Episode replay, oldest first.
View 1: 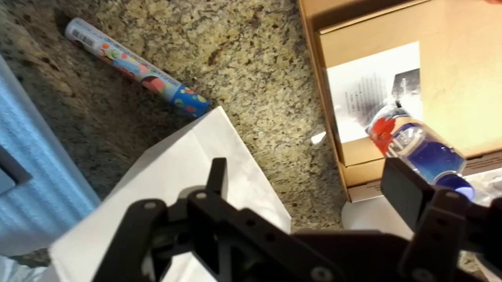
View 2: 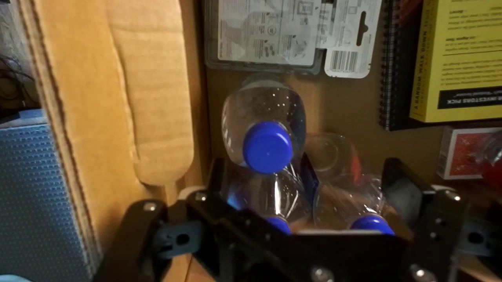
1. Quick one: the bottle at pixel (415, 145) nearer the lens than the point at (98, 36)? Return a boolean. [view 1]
true
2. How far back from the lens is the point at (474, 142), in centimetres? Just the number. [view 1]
48.8
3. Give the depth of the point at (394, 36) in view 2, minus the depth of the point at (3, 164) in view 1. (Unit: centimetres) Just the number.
-7.9
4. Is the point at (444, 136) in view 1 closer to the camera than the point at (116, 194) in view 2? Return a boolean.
false
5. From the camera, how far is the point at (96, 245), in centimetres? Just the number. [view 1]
15.0
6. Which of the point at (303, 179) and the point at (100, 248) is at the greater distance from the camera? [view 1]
point at (303, 179)
